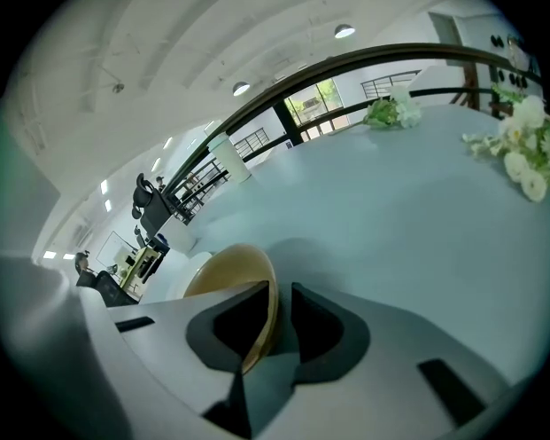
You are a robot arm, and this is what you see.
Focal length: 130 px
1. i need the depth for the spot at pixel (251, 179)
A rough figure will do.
0.47 m.
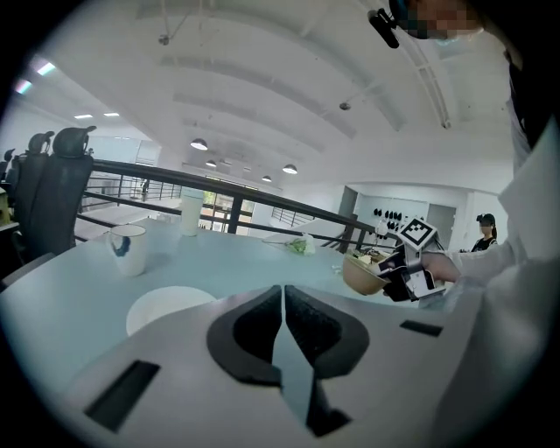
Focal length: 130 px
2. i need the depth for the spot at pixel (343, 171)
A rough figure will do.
3.74 m.
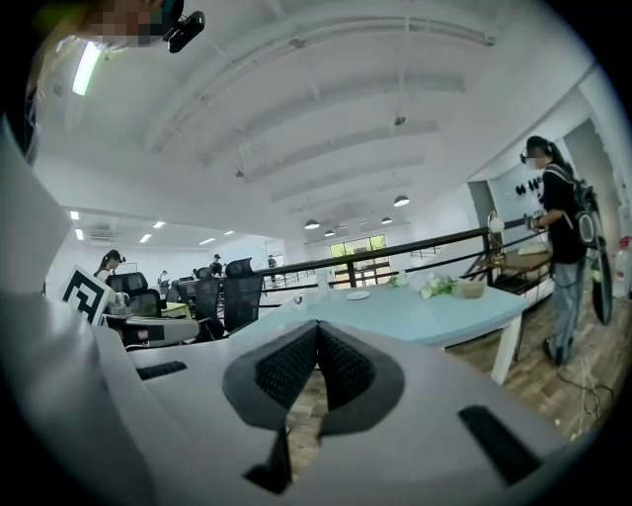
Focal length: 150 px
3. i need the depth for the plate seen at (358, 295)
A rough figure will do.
0.92 m.
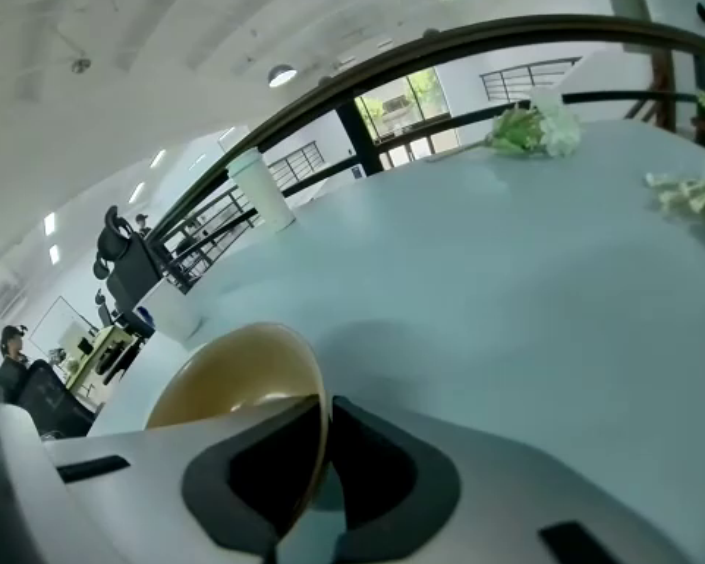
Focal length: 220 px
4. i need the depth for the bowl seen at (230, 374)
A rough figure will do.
0.13 m.
